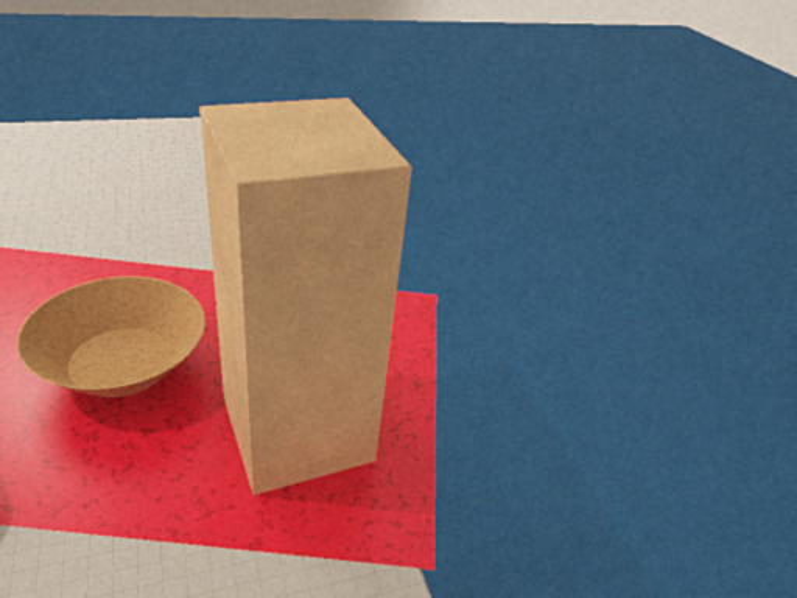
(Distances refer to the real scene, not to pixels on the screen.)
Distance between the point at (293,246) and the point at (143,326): 28.2 centimetres
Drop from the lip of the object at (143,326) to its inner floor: 3.5 centimetres
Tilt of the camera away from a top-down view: 53 degrees
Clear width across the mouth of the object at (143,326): 13.4 centimetres
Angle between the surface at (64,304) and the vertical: 36 degrees
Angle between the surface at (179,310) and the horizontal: 53 degrees
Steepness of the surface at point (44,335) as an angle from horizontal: 52 degrees
